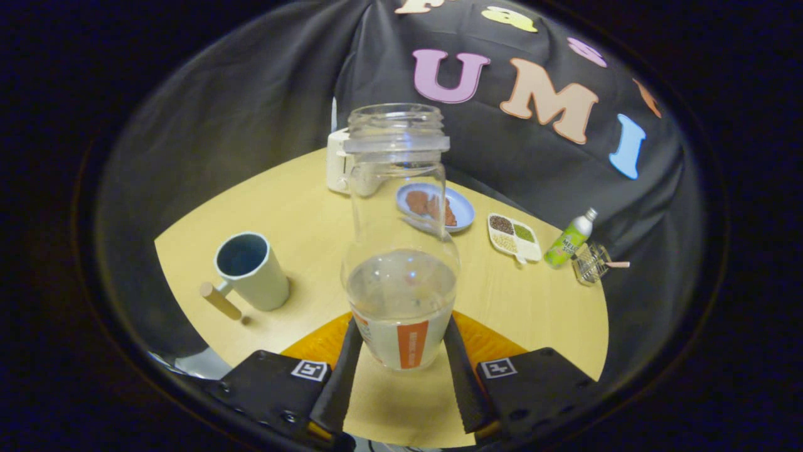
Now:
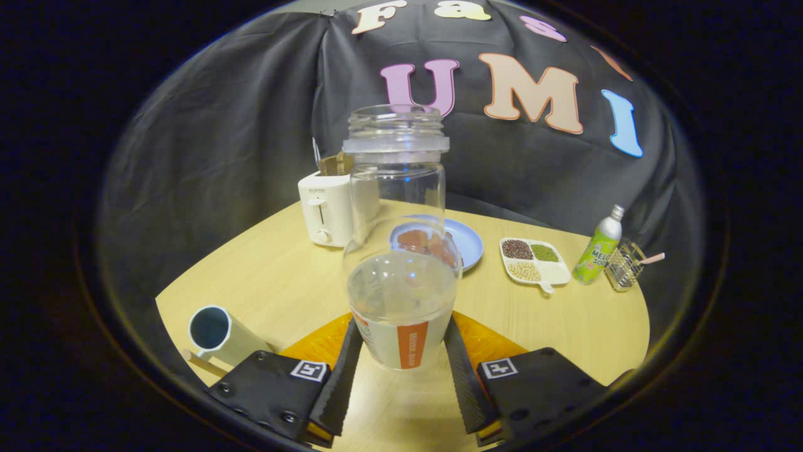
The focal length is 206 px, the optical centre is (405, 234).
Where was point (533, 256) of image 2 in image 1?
[514, 233]
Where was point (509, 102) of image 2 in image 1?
[525, 103]
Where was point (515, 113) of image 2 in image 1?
[528, 113]
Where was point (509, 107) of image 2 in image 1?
[523, 107]
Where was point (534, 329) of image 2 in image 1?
[506, 291]
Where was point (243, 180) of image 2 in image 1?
[263, 129]
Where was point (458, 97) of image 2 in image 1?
[479, 89]
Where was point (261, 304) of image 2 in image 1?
[277, 239]
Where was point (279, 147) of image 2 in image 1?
[302, 103]
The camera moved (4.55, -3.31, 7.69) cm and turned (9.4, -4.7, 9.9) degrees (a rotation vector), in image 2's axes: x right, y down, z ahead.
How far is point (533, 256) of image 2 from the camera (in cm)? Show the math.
In image 1: (514, 233)
Lens distortion: too large to triangulate
Estimated depth ≈ 38.1 cm
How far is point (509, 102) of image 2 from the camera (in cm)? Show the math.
In image 1: (525, 103)
Lens distortion: too large to triangulate
Estimated depth ≈ 44.5 cm
